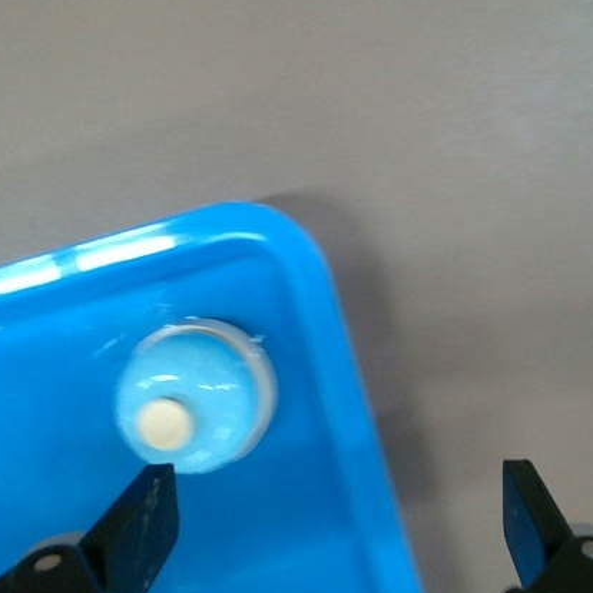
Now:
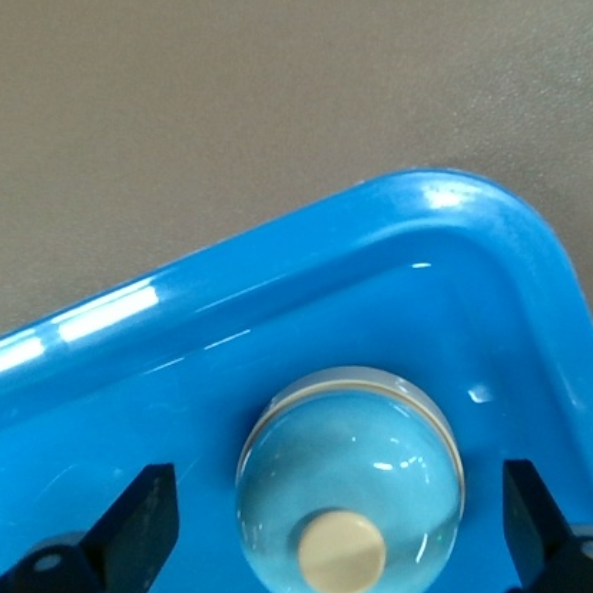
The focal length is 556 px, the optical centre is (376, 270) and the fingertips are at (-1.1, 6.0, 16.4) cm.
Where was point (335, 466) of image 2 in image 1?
[178, 376]
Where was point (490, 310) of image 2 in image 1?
[284, 298]
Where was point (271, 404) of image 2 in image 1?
[156, 332]
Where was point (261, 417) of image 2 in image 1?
[148, 339]
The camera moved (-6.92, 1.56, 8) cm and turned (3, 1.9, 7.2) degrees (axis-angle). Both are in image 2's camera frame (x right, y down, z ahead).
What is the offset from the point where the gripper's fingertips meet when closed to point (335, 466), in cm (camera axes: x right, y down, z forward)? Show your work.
In image 1: (178, 376)
Lens distortion: small
Corrected for the turn = (178, 376) rotated by (-3, -1.9, -7.2) degrees = (171, 434)
Shift in x = 171 - 335 = -164 px
Pixels from centre = 171 - 376 = -205 px
Depth = (focal length * move right - pixels from centre * move ahead) / shift = (556 * (-6.92) - (-205) * 8) / (-164) = (-3847.52 - (-1640)) / (-164) = -2207.52 / (-164) = 13.5 cm
Right of the camera = (x - centre x) * depth / focal length = (335 - 376) * 13.5 / 556 = -1.0 cm
Down from the camera = (y - centre y) * depth / focal length = (466 - 270) * 13.5 / 556 = 4.8 cm
Offset = (right, down, depth) - fingertips = (-1.0, 4.8, 13.5) - (-1.1, 6.0, 16.4) = (0.1, -1.2, -2.9) cm
Between the fingers? maybe
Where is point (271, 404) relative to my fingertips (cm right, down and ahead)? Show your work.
In image 1: (156, 332)
Lens distortion: small
Corrected for the turn = (156, 332) rotated by (-3, -1.9, -7.2) degrees = (144, 392)
Shift in x = 144 - 271 = -127 px
Pixels from centre = 144 - 376 = -232 px
Depth = (focal length * move right - pixels from centre * move ahead) / shift = (556 * (-6.92) - (-232) * 8) / (-127) = (-3847.52 - (-1856)) / (-127) = -1991.52 / (-127) = 15.7 cm
Right of the camera = (x - centre x) * depth / focal length = (271 - 376) * 15.7 / 556 = -3.0 cm
Down from the camera = (y - centre y) * depth / focal length = (404 - 270) * 15.7 / 556 = 3.8 cm
Offset = (right, down, depth) - fingertips = (-3.0, 3.8, 15.7) - (-1.1, 6.0, 16.4) = (-1.9, -2.2, -0.7) cm
Between the fingers? no
